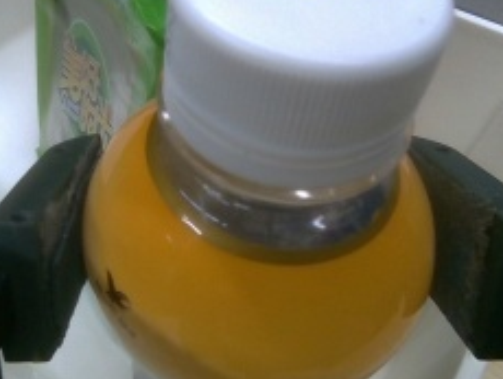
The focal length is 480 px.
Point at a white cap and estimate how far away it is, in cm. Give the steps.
Pixel: (311, 7)
Endpoints: (167, 41), (438, 59)
Size in the image = √((438 − 167)² + (59 − 41)²) = 272 px
Physical size ≈ 2.9 cm
Distance from the camera = focal length × physical size / size in the image = 480 × 2.9 / 272 = 5.1 cm
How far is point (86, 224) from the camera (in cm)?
7.9
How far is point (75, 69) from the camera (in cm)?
17.4
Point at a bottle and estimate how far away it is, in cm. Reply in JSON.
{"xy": [259, 237], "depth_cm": 6.2}
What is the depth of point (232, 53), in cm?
4.7
